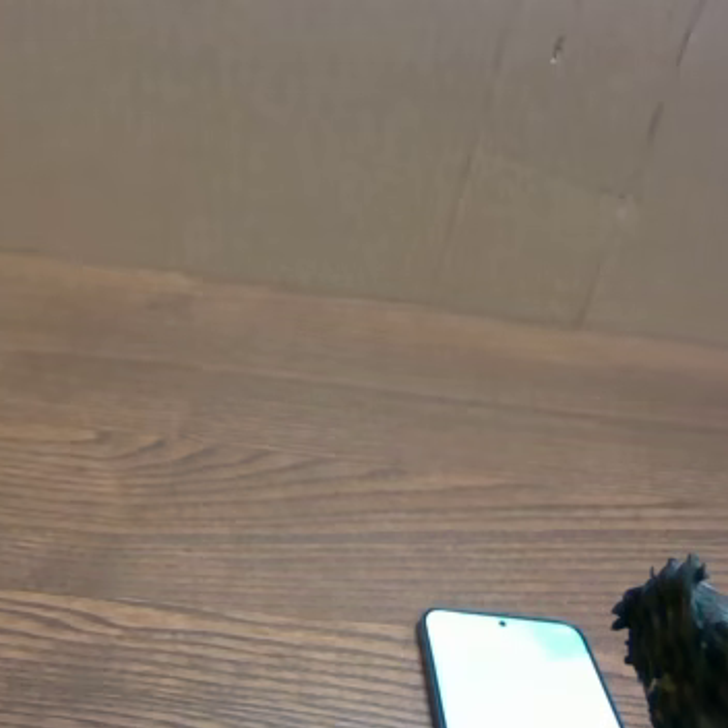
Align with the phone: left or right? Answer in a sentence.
In this image, the phone sits on the gripper's right.
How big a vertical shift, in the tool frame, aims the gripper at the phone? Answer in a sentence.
The end-effector-frame vertical offset from the gripper line to the phone comes out to 17.3 centimetres down.
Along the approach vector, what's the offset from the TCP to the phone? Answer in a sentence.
Only counting the approach direction, the phone is forward of the fingertip plane by 12.3 centimetres.
